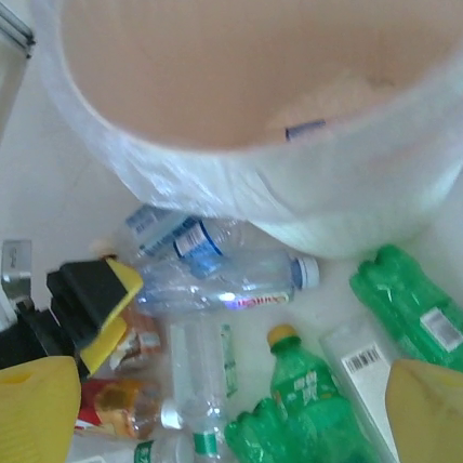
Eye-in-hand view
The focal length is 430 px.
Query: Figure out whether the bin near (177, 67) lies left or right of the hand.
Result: For the bin near (177, 67), it's left.
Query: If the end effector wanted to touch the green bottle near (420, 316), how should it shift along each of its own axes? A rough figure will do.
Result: Shift 16 cm to the right, 15 cm down and 21 cm forward.
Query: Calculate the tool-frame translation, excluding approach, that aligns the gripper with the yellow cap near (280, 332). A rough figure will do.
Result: To center the yellow cap near (280, 332) on the tool axis, the gripper moves 5 cm to the right and 20 cm down.
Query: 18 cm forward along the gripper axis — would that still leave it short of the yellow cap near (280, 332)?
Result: yes
